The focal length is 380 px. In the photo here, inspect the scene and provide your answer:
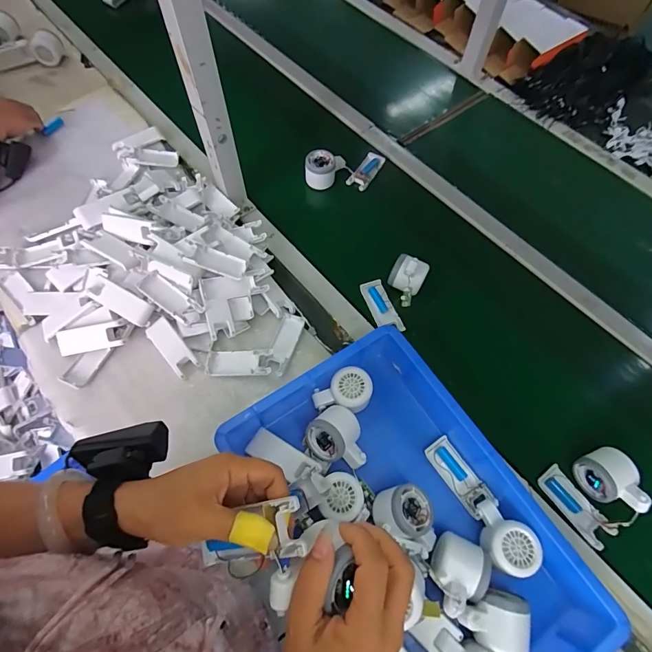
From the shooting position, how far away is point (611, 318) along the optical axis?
2.175 feet

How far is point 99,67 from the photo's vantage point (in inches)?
36.01

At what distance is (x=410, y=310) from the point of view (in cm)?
85.8

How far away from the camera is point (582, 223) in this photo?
2.473 feet

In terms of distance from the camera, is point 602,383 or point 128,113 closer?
point 602,383

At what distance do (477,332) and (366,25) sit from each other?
980 mm

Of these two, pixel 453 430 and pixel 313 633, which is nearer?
pixel 313 633

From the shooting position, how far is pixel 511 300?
0.796 m

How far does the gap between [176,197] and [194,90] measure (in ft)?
0.620

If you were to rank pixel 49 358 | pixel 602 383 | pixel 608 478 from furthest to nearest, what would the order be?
pixel 602 383, pixel 49 358, pixel 608 478

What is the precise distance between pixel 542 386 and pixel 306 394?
52.1cm

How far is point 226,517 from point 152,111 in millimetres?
882

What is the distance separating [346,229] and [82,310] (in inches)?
19.71

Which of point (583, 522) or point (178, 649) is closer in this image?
point (178, 649)

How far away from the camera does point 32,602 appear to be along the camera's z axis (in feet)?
0.705

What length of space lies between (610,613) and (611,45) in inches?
48.14

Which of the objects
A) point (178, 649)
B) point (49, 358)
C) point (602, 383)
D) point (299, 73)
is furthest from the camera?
point (299, 73)

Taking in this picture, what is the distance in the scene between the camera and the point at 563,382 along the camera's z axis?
0.755 m

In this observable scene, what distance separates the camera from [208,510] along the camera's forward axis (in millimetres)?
275

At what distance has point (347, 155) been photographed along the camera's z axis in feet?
2.780

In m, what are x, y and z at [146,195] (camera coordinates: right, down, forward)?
(-0.315, -0.228, 0.670)

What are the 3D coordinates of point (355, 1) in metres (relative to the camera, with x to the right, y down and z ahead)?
(0.087, -0.969, 1.141)

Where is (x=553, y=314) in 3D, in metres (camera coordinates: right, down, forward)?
(0.457, -0.023, 0.766)
